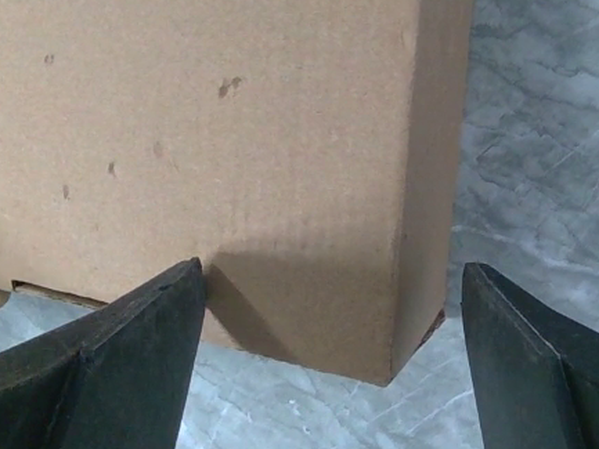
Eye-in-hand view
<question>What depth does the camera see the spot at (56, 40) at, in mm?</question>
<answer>164 millimetres</answer>
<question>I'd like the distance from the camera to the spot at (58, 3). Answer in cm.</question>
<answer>16.1 centimetres</answer>
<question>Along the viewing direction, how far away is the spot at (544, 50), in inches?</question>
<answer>6.5 inches</answer>
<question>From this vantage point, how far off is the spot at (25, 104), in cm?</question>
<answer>17.3 centimetres</answer>
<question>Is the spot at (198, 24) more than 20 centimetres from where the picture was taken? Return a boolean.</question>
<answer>False</answer>
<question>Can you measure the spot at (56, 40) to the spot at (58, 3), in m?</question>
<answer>0.010 metres</answer>
